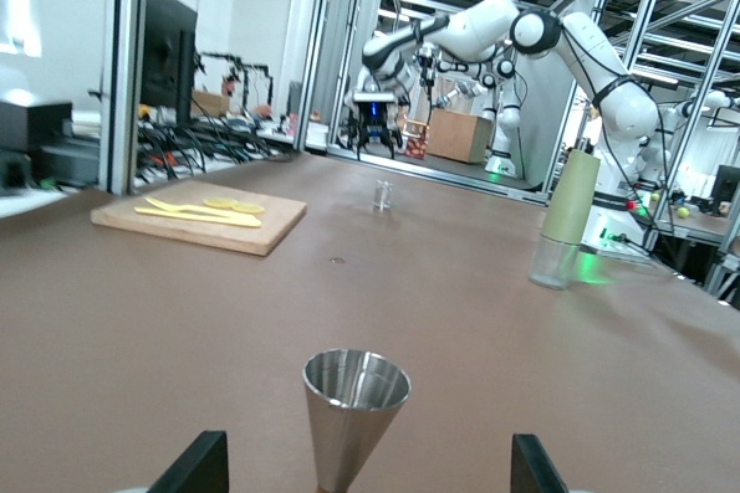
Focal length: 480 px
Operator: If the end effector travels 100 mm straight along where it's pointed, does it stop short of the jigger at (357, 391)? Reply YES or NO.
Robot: NO
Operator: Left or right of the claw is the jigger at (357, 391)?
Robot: left
